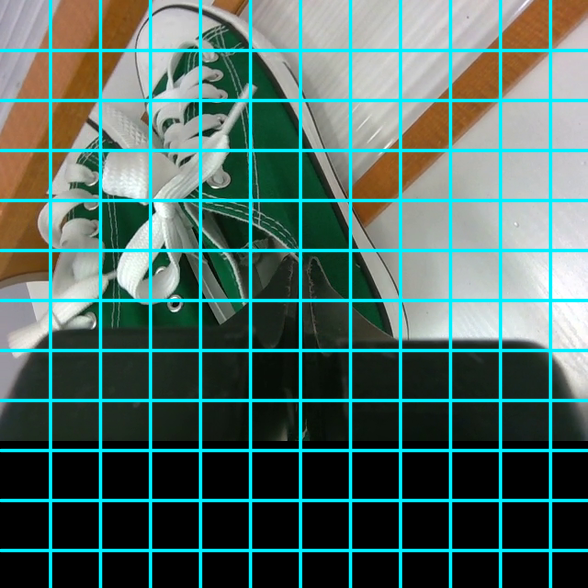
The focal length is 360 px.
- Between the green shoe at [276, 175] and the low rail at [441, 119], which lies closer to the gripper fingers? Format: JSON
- {"result": "green shoe"}
